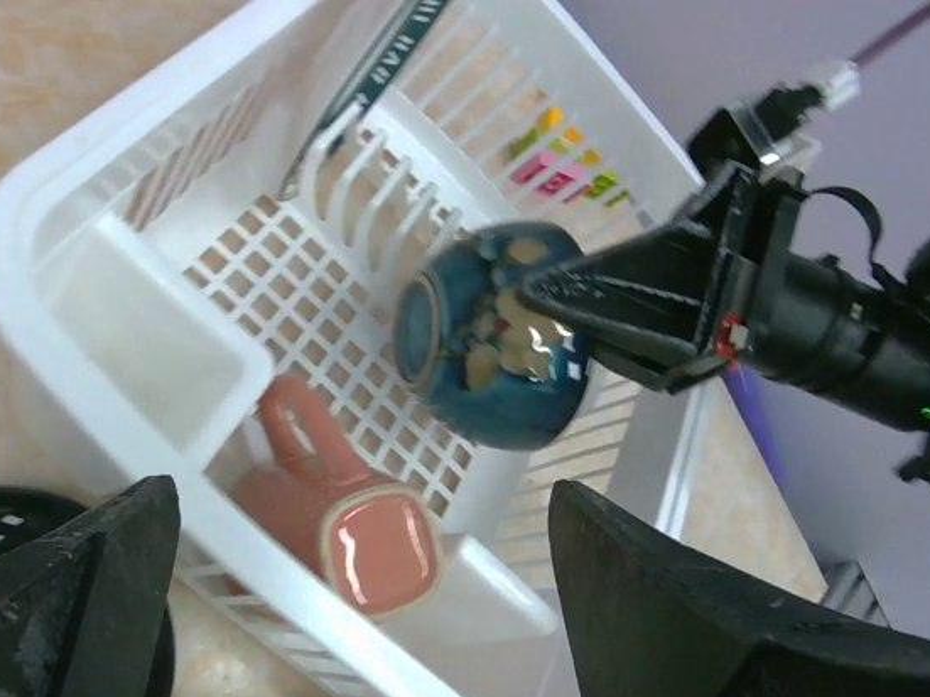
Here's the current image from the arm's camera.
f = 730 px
If a scanner moves across this frame right to left, which of the cup or the pink mug gets scanned earlier? Format: JSON
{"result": "the cup"}
Is the x-value of the pink mug larger than that of the cup in the image? Format: JSON
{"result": "no"}
